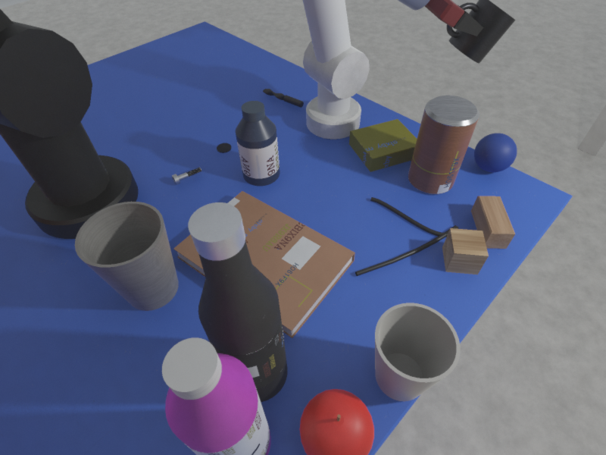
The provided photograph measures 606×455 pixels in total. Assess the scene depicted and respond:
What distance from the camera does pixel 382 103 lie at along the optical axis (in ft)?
7.853

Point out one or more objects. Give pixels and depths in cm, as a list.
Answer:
- mug [487, 35]: 68.6 cm
- can [442, 143]: 48.5 cm
- cup [413, 350]: 38.7 cm

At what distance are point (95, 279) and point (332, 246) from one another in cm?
29.2

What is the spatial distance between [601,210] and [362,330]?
1902mm

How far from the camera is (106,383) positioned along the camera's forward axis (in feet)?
1.277

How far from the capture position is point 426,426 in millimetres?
1207

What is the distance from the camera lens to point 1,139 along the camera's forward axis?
0.660 m

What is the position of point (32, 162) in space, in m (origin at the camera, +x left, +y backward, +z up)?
(0.314, -0.448, 0.075)

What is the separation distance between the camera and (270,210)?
515mm

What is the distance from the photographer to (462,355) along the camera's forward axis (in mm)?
1352

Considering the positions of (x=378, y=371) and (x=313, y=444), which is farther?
(x=378, y=371)

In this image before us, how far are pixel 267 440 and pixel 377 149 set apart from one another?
0.415 meters

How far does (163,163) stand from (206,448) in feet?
1.539

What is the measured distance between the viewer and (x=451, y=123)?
0.464 m

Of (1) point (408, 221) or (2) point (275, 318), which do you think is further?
(1) point (408, 221)

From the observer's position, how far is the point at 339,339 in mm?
415

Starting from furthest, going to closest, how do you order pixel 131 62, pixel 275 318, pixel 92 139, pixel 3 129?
pixel 131 62 > pixel 92 139 > pixel 3 129 > pixel 275 318

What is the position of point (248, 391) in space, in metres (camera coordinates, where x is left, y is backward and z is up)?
(0.035, -0.248, -0.105)
